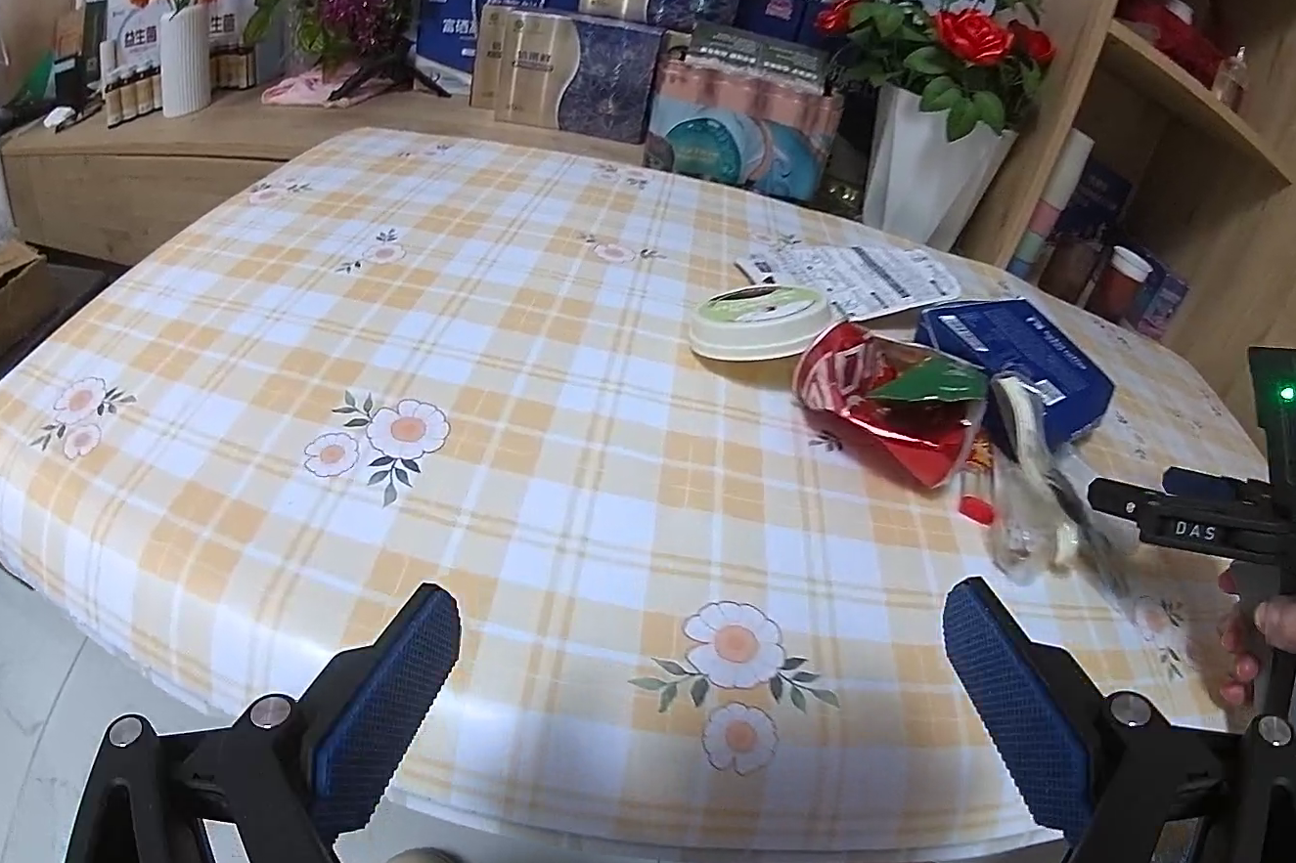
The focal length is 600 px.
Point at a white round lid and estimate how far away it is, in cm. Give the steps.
Location: (760, 322)
Endpoints: (687, 329), (840, 316)
Apparent size = sqrt((840 - 687)^2 + (329 - 316)^2) = 154 px
Physical size ≈ 8.7 cm
Depth = focal length * physical size / apparent size = 600 * 8.7 / 154 = 33.9 cm
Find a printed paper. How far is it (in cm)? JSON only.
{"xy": [863, 275], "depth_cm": 45.9}
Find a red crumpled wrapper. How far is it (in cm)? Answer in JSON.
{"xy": [881, 415], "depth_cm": 28.0}
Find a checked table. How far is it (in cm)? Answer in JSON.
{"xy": [507, 368], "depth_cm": 30.5}
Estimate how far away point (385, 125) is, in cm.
66.7
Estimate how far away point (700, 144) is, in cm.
60.8
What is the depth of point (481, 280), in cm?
36.4
